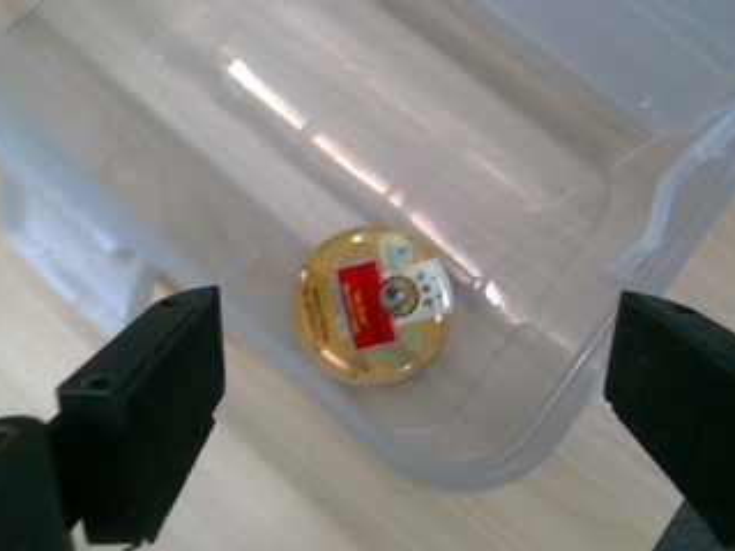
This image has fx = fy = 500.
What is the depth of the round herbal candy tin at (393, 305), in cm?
21.7
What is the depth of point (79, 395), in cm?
6.1
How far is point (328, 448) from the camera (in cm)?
23.0
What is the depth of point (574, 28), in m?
0.281
